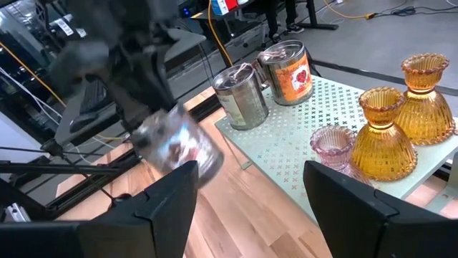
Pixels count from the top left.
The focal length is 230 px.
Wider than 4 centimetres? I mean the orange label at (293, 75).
yes
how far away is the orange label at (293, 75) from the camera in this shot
15.1 inches
